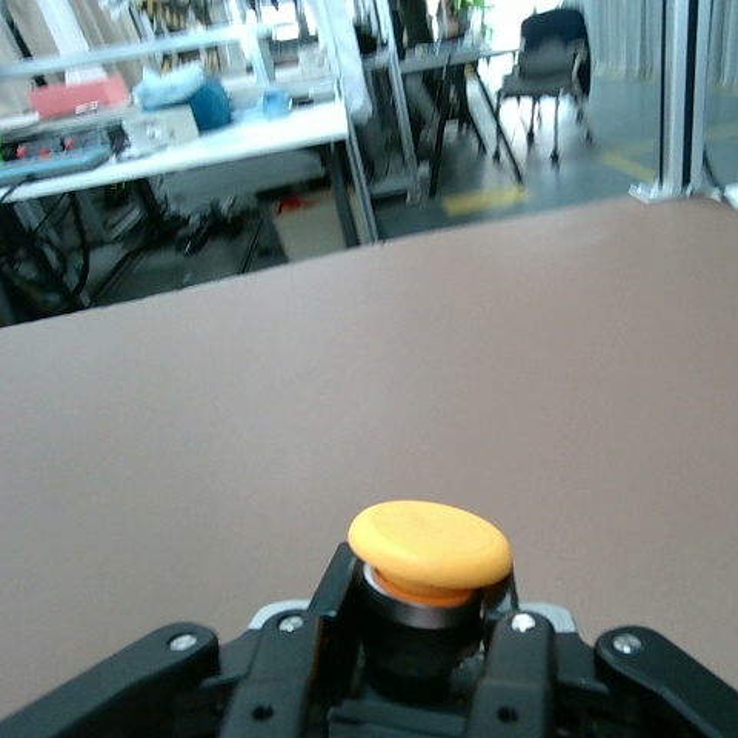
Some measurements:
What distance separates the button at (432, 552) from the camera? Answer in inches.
4.8 inches
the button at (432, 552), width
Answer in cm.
3.6 centimeters
